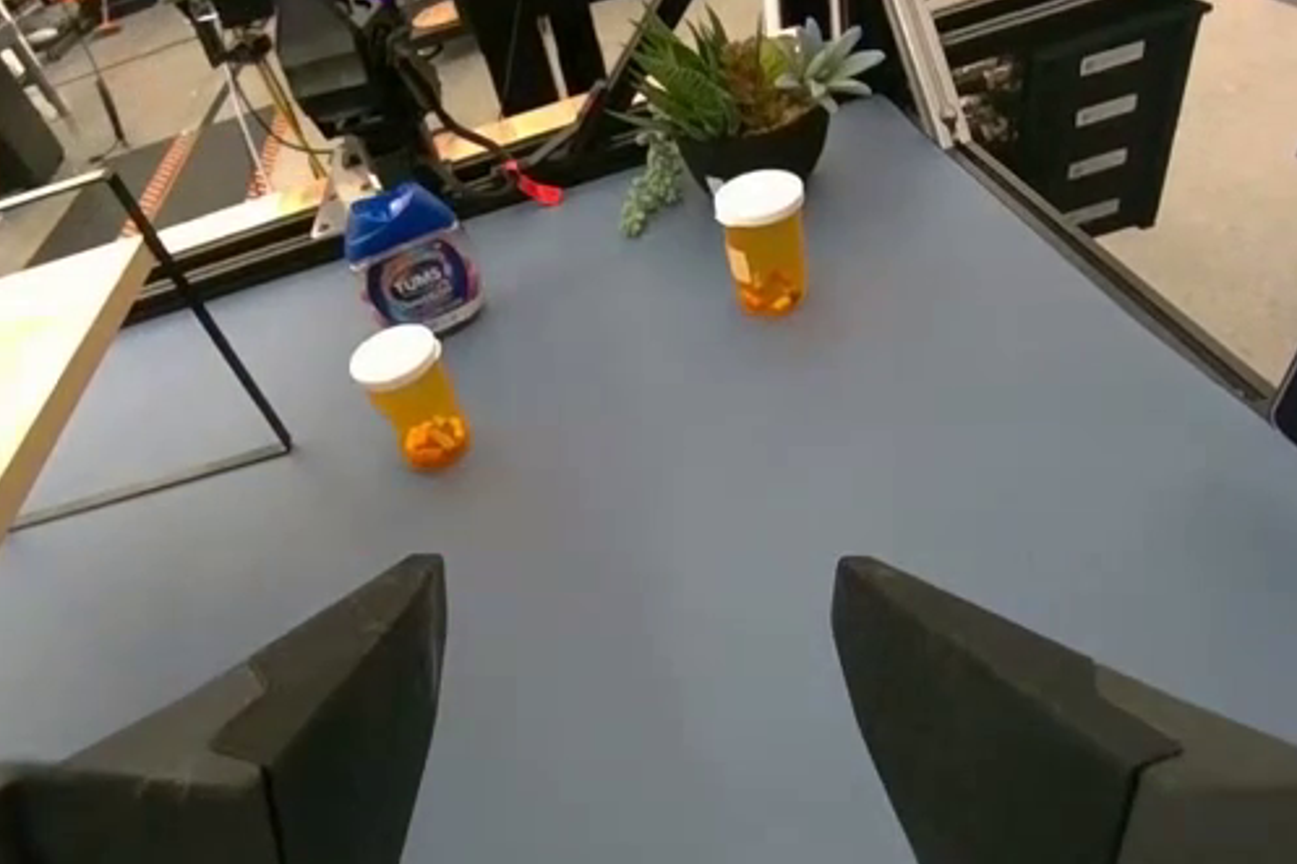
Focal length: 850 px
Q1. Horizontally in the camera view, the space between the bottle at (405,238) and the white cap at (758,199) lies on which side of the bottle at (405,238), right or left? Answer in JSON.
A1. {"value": "right"}

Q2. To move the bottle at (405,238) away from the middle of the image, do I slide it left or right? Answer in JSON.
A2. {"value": "left"}

